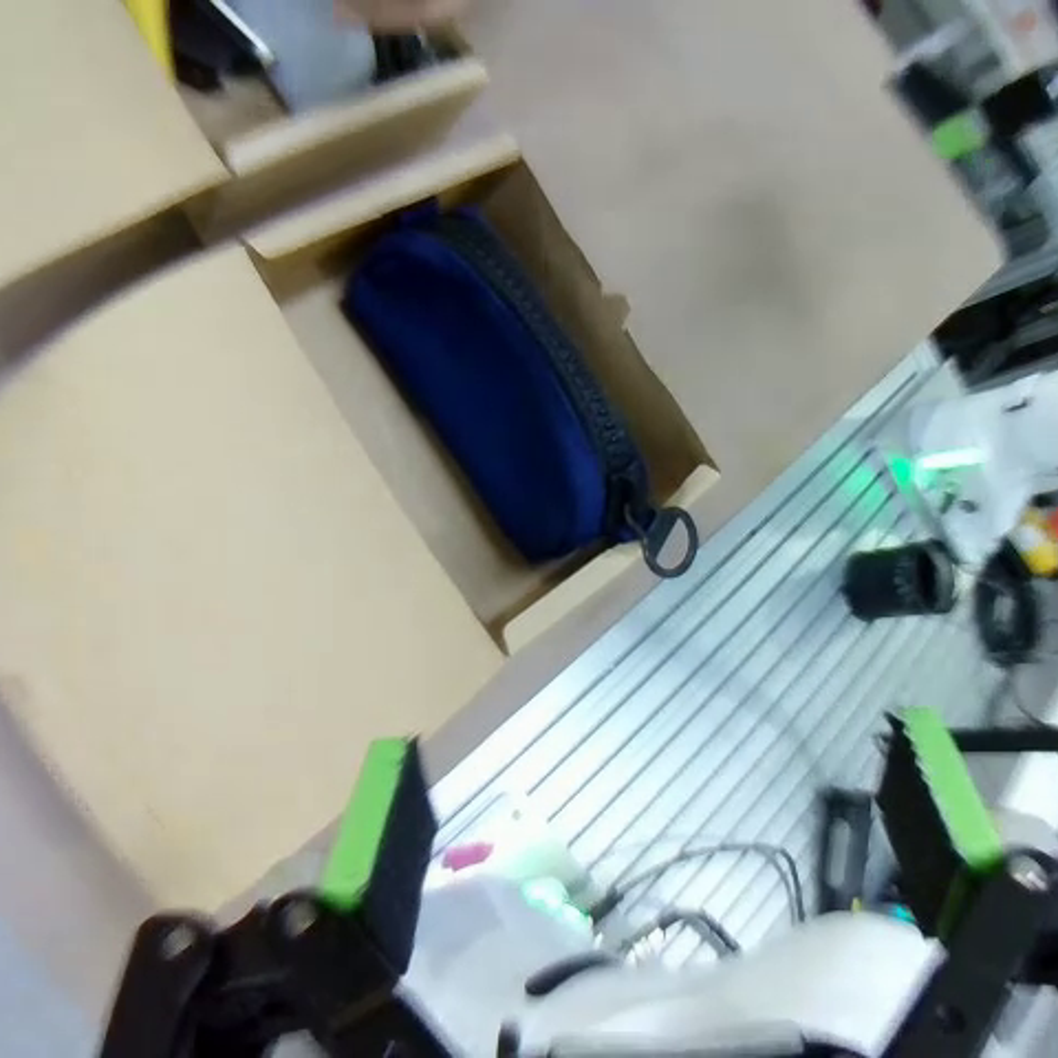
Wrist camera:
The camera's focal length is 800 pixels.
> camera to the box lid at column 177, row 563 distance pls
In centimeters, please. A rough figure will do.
31 centimeters.
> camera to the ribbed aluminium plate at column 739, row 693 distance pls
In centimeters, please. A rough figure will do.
76 centimeters.
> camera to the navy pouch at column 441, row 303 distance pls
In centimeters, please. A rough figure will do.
42 centimeters.
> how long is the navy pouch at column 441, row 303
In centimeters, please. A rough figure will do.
21 centimeters.
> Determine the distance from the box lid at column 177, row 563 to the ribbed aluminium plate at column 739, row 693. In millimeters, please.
568 millimeters.
